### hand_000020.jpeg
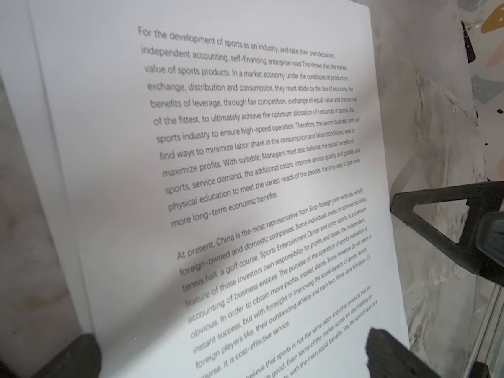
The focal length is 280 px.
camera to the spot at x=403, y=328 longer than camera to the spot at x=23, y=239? Yes
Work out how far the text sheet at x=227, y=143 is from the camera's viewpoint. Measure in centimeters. 13.0 cm
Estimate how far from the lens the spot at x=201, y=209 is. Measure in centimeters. 12.1 cm
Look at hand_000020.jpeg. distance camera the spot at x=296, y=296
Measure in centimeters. 15.8 cm
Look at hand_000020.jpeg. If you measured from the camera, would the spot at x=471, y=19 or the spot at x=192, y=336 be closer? The spot at x=192, y=336
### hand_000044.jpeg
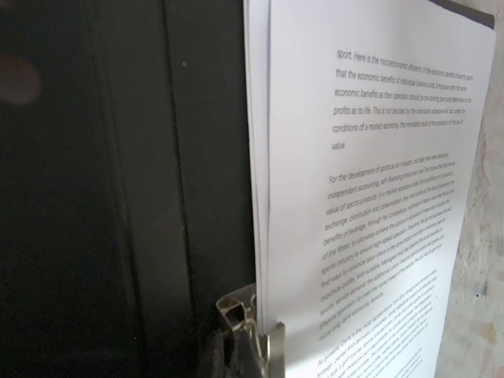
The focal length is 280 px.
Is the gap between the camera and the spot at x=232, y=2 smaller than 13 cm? Yes
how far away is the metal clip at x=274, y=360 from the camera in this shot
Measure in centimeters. 11.7 cm
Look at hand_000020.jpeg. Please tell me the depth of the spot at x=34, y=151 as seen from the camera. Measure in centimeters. 8.4 cm
